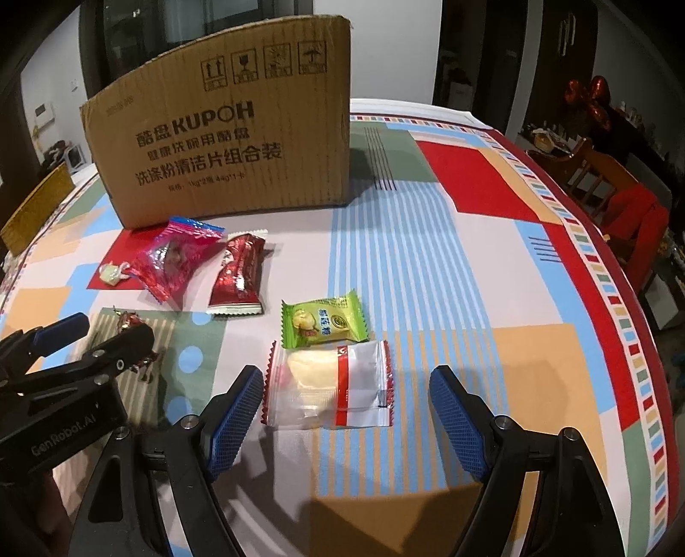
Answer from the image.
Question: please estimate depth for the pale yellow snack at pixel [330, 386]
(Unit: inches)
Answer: The depth of the pale yellow snack at pixel [330, 386] is 4.4 inches.

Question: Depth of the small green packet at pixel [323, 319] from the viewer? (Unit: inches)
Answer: The camera sees the small green packet at pixel [323, 319] at a depth of 5.1 inches.

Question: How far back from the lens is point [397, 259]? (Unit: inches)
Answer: The depth of point [397, 259] is 6.8 inches.

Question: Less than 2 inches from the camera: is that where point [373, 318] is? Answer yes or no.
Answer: no

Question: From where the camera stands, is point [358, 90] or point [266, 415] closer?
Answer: Checking point [358, 90] against point [266, 415], the one with less depth is point [266, 415].

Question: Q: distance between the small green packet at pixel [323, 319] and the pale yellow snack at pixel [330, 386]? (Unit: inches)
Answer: The pale yellow snack at pixel [330, 386] lies at a distance from the small green packet at pixel [323, 319] of about 1.3 inches.

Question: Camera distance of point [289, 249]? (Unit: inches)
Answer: The camera sees point [289, 249] at a depth of 7.1 inches.

